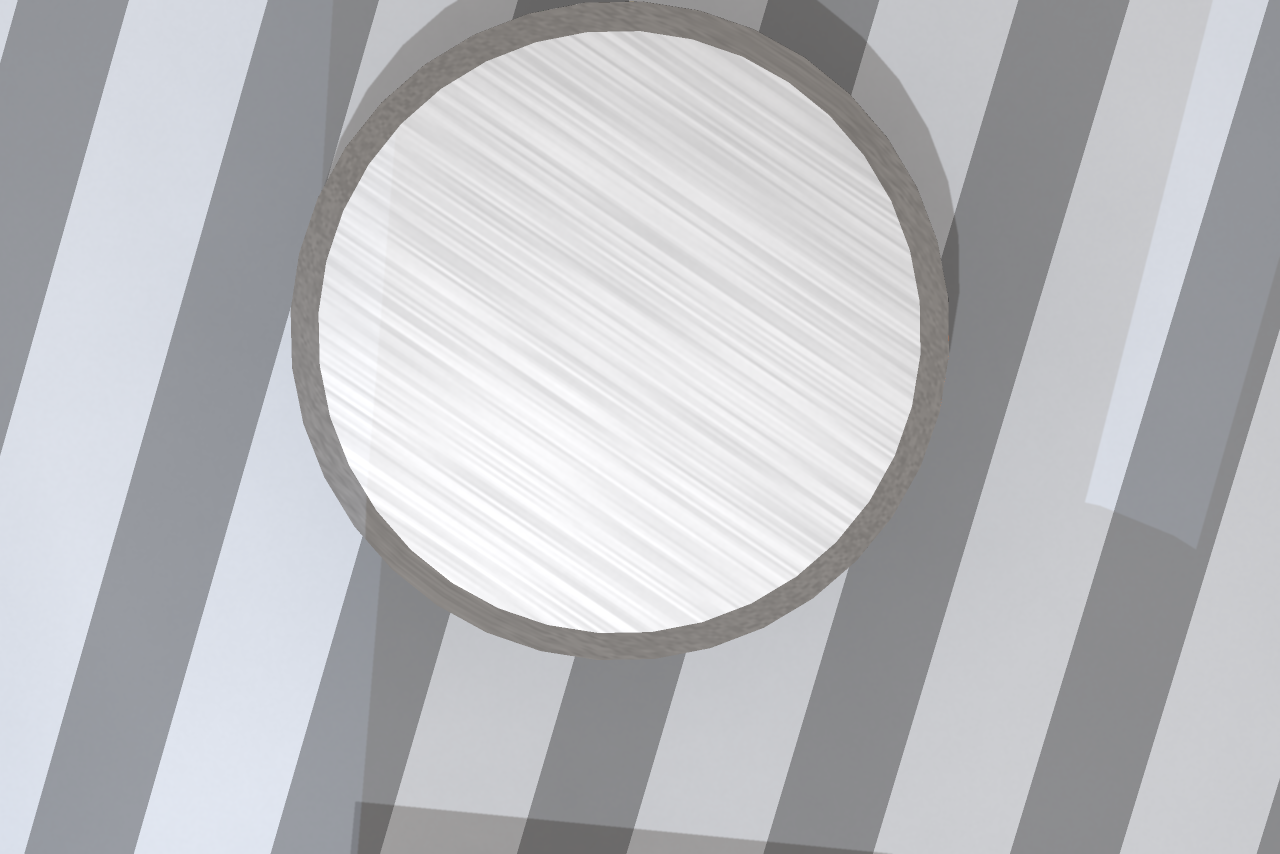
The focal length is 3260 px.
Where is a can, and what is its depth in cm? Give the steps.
Pixel: (619, 330)
Opposite edges: (291, 330), (948, 330)
Size in the image = 948 - 291 = 657 px
True size ≈ 8.4 cm
Depth = focal length · true size / size in the image = 3260 · 8.4 / 657 = 41.7 cm
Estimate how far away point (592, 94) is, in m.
0.41
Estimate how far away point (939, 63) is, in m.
0.45
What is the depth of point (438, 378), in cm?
41.6
